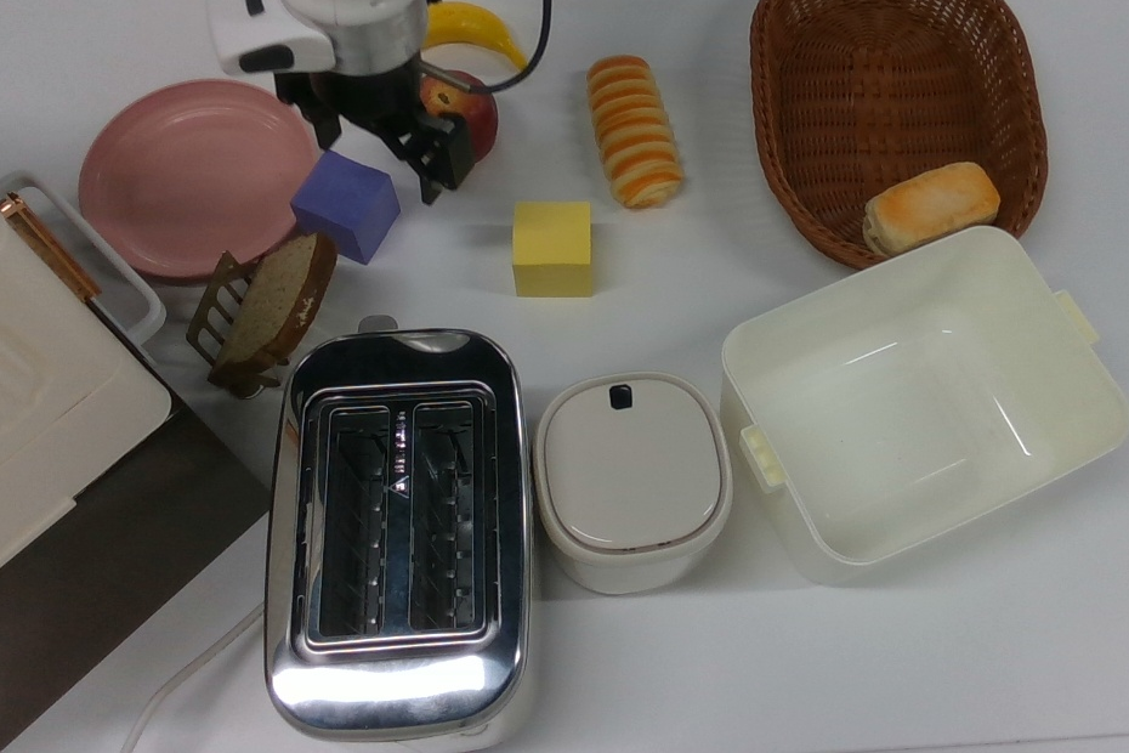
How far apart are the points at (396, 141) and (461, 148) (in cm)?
4.6
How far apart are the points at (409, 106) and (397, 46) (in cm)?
7.8
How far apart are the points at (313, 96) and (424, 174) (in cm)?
10.3
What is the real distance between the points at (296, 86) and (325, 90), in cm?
10.7
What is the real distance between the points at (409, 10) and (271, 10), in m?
0.081
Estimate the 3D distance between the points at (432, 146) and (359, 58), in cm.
10.4
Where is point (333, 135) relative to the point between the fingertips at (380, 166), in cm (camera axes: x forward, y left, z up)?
0.0, 3.6, 2.4
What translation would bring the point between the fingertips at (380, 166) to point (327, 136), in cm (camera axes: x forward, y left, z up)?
-0.9, 3.9, 2.2
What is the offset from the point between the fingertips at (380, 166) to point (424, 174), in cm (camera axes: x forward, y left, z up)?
-5.3, -4.4, -1.3
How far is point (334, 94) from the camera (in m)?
0.696
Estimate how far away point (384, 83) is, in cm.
68.7
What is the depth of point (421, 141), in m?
0.774
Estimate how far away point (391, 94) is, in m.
0.700
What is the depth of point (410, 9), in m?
0.638
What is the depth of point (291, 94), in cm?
78.2
